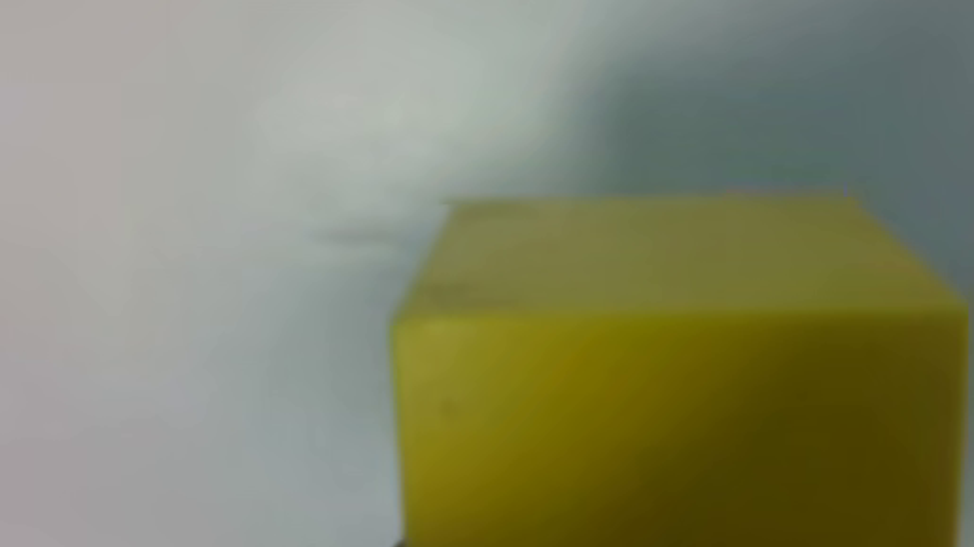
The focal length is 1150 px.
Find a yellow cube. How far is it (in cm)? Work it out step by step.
Location: (681, 445)
Edges: (401, 473), (959, 473)
Size in pixels = 959 - 401 = 558 px
Physical size ≈ 4.2 cm
Distance from the camera = focal length × physical size / size in pixels = 1150 × 4.2 / 558 = 8.7 cm
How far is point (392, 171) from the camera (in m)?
0.170
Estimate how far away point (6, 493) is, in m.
0.184
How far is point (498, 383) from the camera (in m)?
0.084
